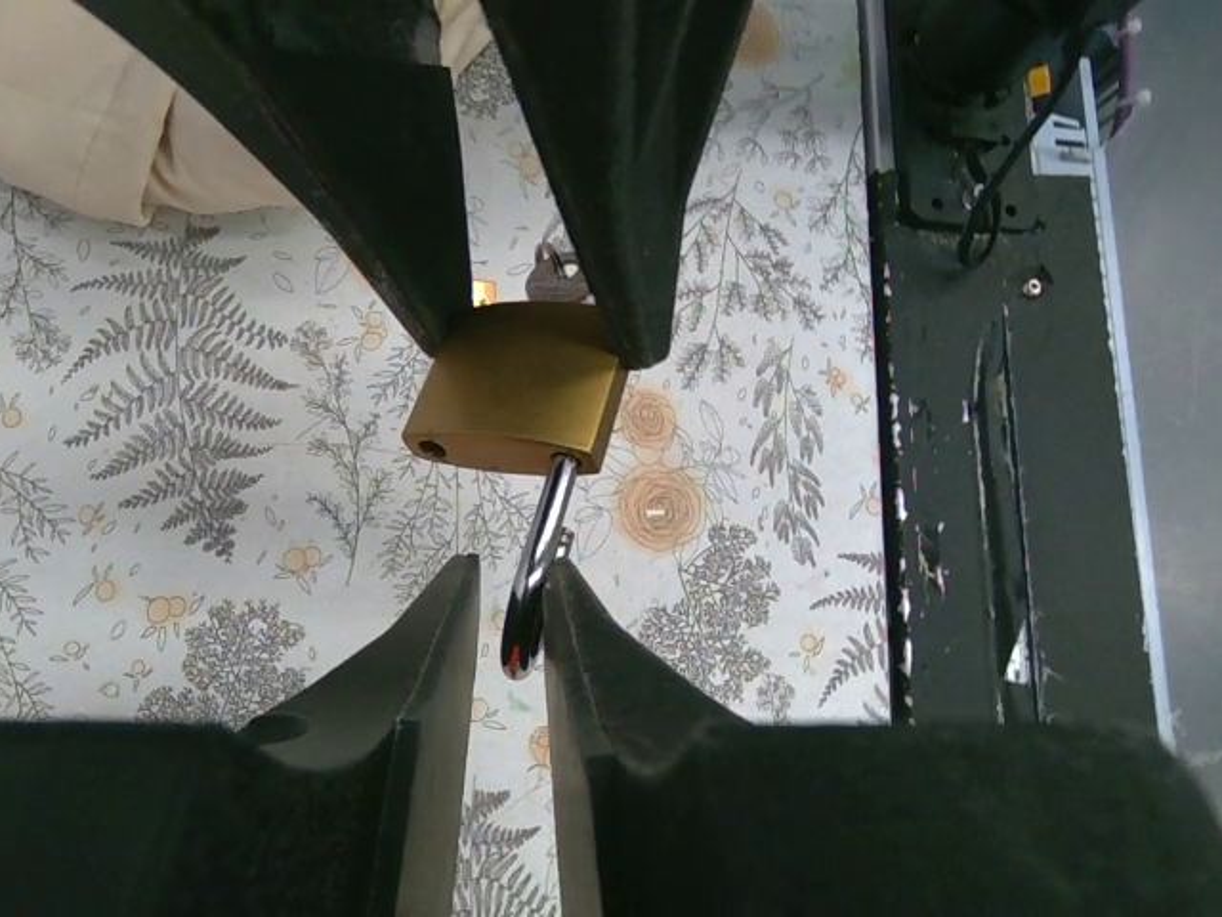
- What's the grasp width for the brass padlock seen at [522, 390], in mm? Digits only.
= 36
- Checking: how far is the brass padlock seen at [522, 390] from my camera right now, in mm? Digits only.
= 143
